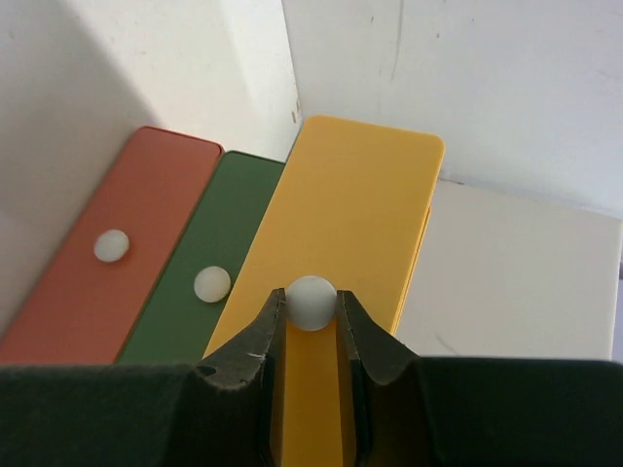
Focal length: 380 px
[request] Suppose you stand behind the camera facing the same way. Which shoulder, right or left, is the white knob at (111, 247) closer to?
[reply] left
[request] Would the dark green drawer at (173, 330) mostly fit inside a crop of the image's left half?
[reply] yes
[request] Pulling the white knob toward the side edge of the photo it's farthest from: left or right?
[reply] right
